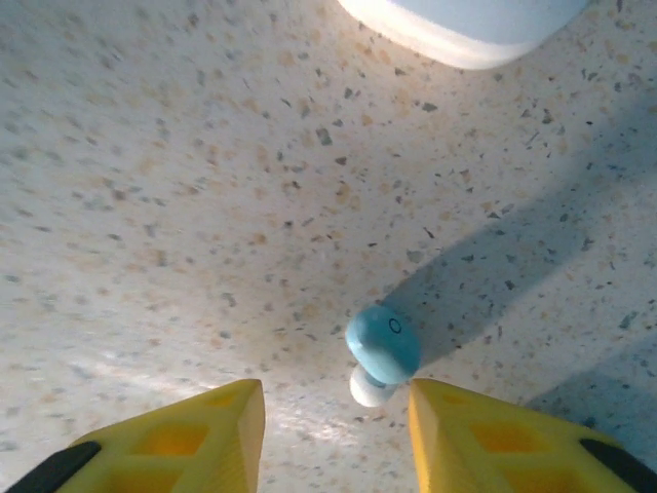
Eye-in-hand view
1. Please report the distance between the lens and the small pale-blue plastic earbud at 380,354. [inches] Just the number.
4.0
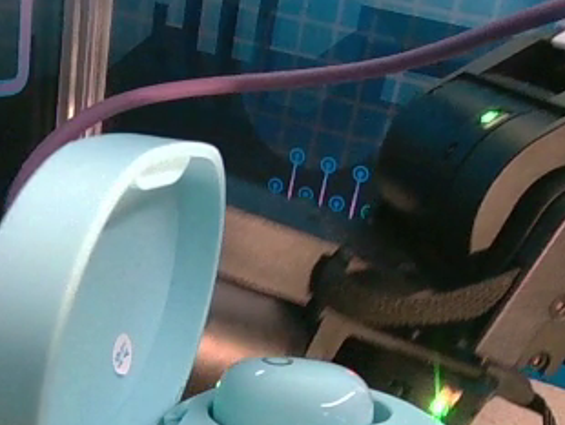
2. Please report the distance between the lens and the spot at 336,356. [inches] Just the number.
8.0
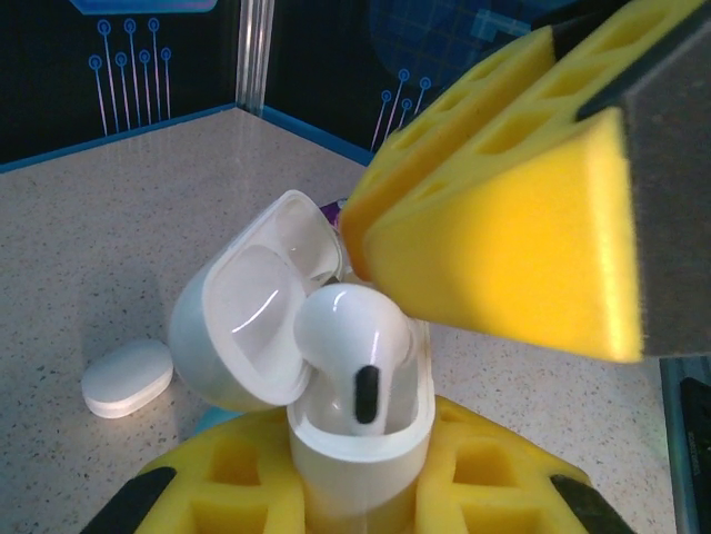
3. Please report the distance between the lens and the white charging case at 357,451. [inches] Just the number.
2.1
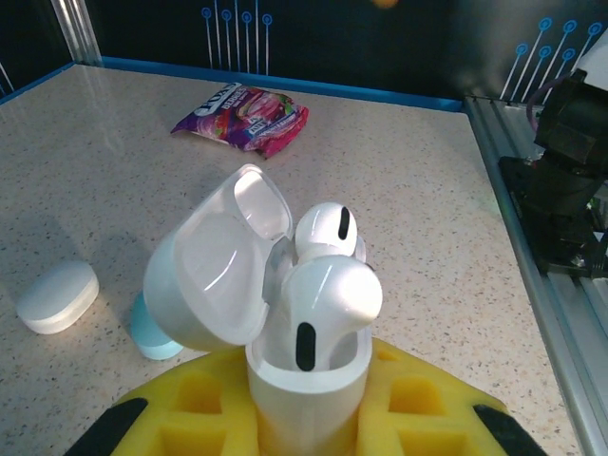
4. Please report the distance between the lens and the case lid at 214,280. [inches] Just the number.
2.3
